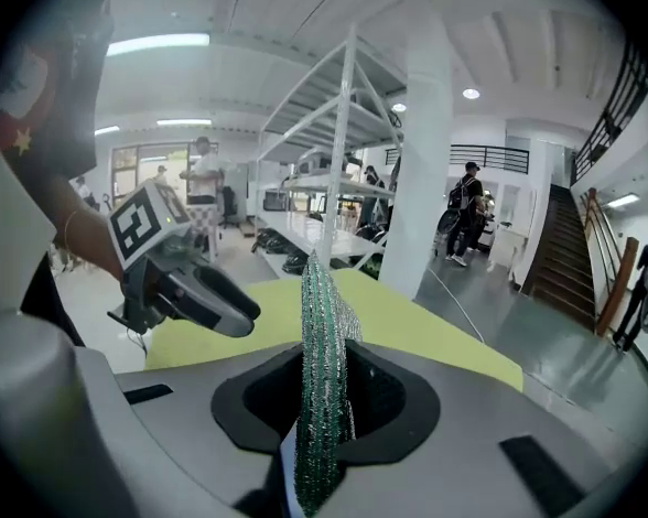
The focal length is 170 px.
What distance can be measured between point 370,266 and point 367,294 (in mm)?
948

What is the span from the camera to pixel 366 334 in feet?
1.076

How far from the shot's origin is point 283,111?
4.592 feet

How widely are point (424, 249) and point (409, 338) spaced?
876 mm

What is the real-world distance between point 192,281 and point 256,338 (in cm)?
20.6

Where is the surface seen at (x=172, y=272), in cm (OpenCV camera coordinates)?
(-14.1, 1.3, 12.4)

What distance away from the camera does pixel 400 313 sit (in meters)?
0.393

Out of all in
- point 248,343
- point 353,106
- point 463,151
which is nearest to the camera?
point 248,343

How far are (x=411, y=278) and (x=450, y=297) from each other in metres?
0.662

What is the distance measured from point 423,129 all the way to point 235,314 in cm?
119.9

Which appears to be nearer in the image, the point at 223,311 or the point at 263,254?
the point at 223,311

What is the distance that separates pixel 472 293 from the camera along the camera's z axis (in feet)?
4.595

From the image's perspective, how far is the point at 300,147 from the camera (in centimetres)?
145.4

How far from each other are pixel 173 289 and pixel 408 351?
0.380m

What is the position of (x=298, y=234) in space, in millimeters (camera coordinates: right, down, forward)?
(-210, -201, 1331)

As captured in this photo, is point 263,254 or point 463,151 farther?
point 463,151

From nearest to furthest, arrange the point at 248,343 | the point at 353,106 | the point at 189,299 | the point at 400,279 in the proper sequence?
the point at 189,299 → the point at 248,343 → the point at 353,106 → the point at 400,279

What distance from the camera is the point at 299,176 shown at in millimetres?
1074

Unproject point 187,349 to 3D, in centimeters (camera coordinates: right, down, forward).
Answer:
(-25.6, 17.0, 23.8)

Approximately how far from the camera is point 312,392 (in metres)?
0.071

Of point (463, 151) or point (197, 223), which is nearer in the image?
point (197, 223)

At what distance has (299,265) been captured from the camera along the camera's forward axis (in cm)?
166.3

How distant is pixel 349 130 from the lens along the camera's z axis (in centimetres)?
97.1
